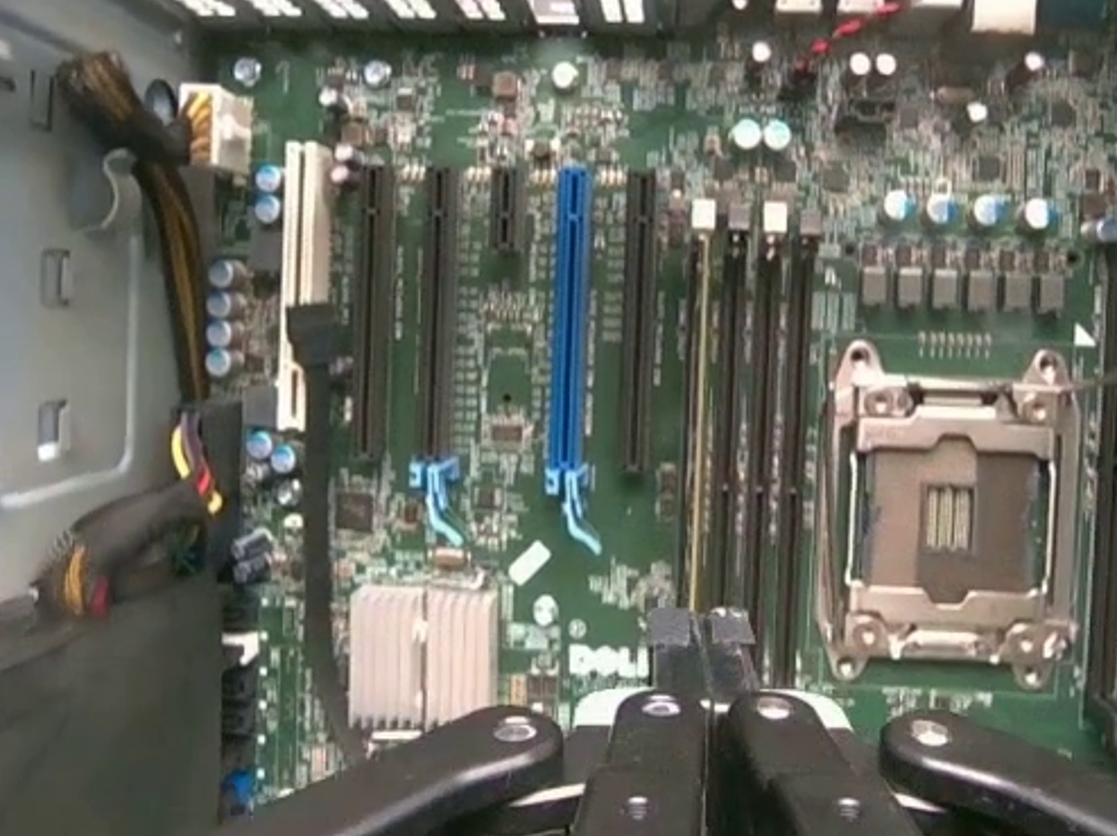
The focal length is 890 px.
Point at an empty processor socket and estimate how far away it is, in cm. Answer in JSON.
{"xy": [953, 509], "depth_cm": 26.8}
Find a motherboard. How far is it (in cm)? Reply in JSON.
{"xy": [498, 373], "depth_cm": 27.6}
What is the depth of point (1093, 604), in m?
0.265
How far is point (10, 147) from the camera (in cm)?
20.5
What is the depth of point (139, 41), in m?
0.251
